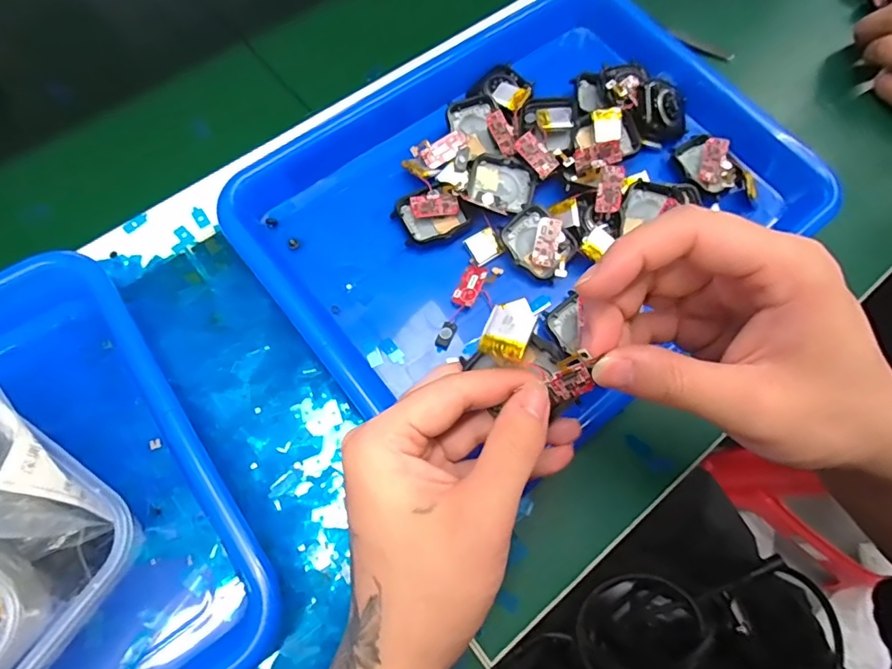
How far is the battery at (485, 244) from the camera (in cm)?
31.6
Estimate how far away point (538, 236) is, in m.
0.31
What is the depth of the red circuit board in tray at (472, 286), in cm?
30.7
